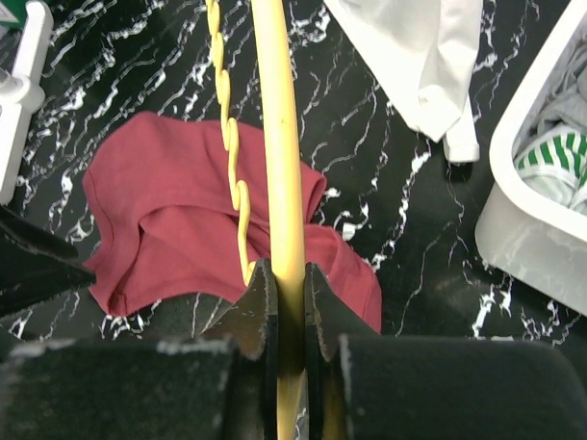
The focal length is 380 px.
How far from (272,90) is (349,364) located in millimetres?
103

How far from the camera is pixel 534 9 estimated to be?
0.454m

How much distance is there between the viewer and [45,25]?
0.605m

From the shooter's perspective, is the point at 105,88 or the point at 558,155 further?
the point at 105,88

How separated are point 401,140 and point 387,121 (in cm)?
3.0

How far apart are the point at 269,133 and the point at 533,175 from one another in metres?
0.228

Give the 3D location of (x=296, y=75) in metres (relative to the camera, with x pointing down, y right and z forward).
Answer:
(-0.185, 0.004, 0.484)

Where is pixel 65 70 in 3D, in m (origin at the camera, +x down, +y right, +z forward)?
(-0.227, -0.346, 0.572)

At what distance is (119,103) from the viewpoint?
0.523 meters

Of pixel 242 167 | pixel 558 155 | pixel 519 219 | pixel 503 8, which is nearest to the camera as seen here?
pixel 519 219

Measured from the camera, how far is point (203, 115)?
486mm

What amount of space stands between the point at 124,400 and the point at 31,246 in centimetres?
33.8

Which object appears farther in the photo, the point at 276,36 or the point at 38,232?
the point at 38,232

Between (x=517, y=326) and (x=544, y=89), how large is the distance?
20.1 cm

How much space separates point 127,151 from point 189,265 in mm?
141

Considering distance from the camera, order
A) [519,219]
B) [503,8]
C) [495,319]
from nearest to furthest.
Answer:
[519,219] → [495,319] → [503,8]

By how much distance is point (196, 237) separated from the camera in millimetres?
369

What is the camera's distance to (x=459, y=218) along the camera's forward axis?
1.224 ft

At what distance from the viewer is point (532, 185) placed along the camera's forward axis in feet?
0.850

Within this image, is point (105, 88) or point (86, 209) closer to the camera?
point (86, 209)

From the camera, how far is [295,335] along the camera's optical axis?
116 mm

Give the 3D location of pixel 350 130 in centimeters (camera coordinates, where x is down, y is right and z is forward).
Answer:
(-10.4, 6.6, 43.7)

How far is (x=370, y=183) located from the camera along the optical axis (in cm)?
40.5
